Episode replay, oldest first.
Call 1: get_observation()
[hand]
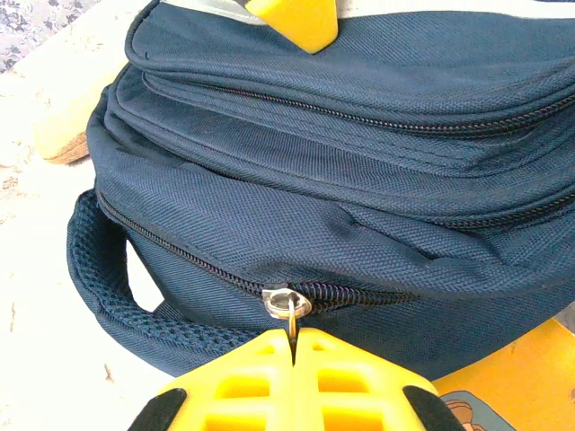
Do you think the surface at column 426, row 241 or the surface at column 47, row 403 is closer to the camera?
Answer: The surface at column 426, row 241.
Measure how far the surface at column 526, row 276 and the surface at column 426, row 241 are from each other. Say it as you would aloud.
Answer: One inch.
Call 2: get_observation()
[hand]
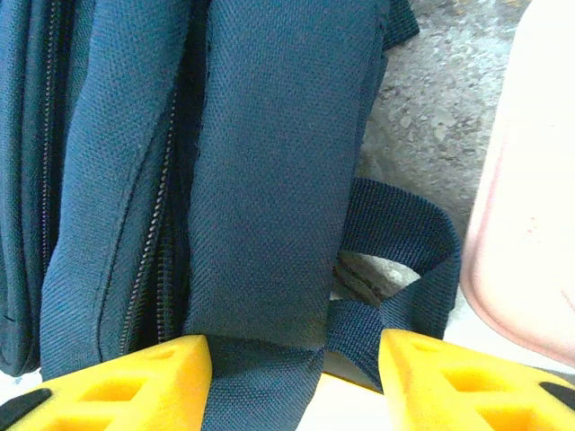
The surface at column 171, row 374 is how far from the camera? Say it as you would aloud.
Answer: Three inches.
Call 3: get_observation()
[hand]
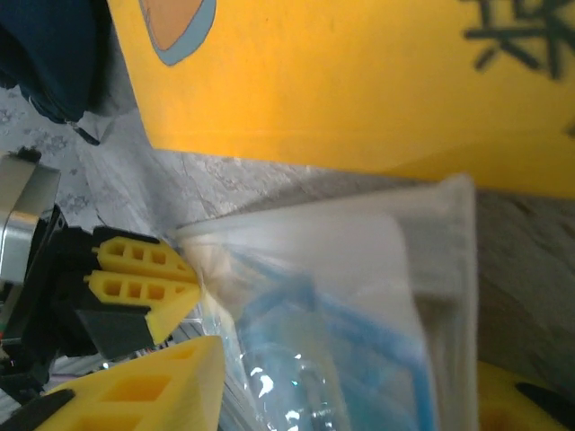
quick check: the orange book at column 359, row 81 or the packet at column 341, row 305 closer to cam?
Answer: The orange book.
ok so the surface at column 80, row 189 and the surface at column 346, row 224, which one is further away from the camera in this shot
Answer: The surface at column 80, row 189.
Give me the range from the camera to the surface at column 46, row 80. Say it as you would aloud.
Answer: Nine inches.
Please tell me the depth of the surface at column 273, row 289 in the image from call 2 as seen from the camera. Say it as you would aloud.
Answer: Three inches.
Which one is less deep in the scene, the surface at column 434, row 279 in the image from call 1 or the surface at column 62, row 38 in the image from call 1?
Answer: The surface at column 434, row 279 in the image from call 1.
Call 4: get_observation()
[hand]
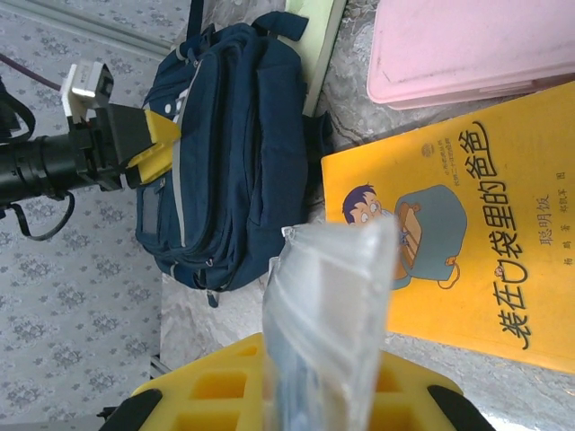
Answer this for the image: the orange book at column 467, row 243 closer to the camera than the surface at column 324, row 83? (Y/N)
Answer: Y.
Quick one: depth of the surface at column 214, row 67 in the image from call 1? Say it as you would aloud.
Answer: Four inches.
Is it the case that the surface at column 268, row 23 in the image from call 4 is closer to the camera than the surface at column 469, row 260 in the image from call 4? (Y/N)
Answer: N.
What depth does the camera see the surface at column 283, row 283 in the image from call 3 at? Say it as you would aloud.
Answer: Five inches.
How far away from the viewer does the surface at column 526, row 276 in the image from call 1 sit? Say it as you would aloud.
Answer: Three inches.
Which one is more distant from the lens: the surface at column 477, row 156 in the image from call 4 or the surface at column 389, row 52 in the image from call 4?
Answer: The surface at column 389, row 52 in the image from call 4.
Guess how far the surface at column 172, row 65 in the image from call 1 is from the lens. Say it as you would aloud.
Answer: Four inches.
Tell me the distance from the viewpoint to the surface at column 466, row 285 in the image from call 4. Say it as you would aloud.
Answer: Eight inches.
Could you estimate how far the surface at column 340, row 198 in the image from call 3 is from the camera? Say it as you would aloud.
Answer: Three inches.
